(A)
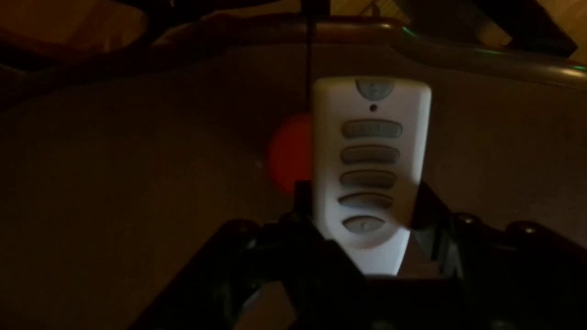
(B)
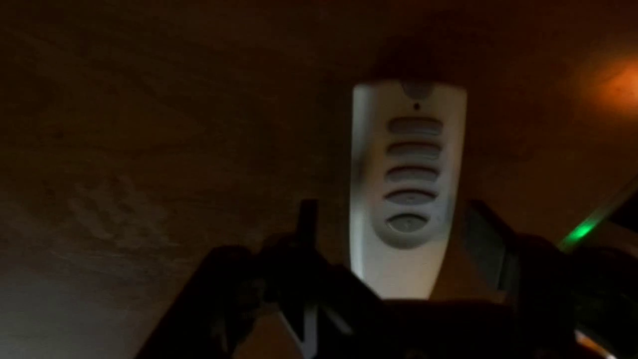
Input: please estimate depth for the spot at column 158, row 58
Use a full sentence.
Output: The z-distance from the camera to the spot at column 158, row 58 is 166mm.
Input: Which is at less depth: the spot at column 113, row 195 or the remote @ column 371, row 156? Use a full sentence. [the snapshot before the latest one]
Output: Looking at the spot at column 113, row 195 and the remote @ column 371, row 156, what sits nearer the lens is the remote @ column 371, row 156.
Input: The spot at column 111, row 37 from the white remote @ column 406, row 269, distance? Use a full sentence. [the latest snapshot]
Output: Between the spot at column 111, row 37 and the white remote @ column 406, row 269, the distance is 176mm.
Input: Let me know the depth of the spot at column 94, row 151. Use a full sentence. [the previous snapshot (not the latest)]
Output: The range from the camera to the spot at column 94, row 151 is 260mm.
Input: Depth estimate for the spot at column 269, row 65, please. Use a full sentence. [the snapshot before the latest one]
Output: Along the camera's viewing axis, the spot at column 269, row 65 is 236mm out.
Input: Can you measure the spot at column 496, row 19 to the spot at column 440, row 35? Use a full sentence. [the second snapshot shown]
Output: The spot at column 440, row 35 lies at a distance from the spot at column 496, row 19 of about 29mm.
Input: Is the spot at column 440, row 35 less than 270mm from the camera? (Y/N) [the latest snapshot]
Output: Y
